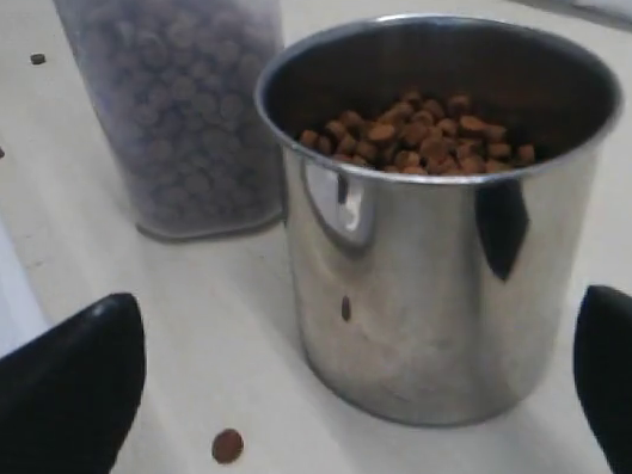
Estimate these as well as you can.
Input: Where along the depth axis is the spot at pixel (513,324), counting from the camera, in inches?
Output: Its depth is about 5.4 inches.
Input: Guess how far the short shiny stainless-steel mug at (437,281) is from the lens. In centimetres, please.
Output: Approximately 12.4 centimetres.
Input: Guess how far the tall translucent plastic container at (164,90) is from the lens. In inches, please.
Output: The tall translucent plastic container at (164,90) sits about 7.1 inches away.
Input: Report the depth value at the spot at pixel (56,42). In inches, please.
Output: It's 15.2 inches away.
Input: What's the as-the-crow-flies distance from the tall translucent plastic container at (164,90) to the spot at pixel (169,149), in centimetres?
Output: Somewhere around 2.1 centimetres.
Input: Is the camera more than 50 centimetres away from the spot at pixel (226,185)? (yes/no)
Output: No.
